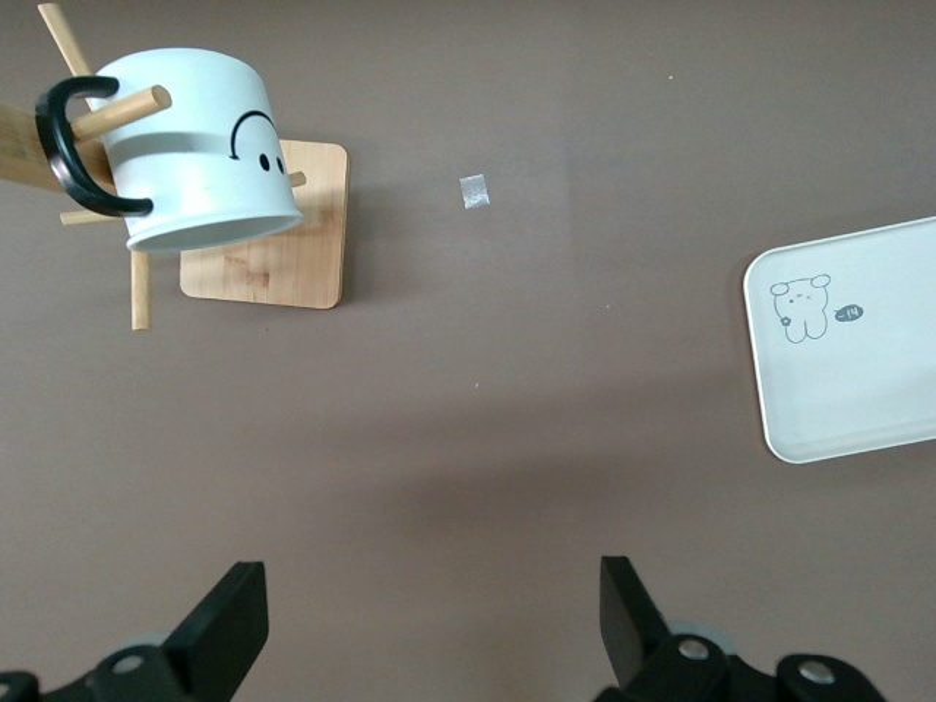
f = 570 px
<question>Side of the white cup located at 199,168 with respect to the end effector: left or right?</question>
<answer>left</answer>
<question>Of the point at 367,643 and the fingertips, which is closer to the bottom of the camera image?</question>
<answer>The point at 367,643</answer>
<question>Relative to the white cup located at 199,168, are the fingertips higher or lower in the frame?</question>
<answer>Lower</answer>
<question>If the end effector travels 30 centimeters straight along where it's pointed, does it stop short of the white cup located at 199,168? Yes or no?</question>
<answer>No</answer>
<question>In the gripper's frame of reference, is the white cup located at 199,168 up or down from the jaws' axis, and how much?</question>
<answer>Up by 14.5 centimeters</answer>
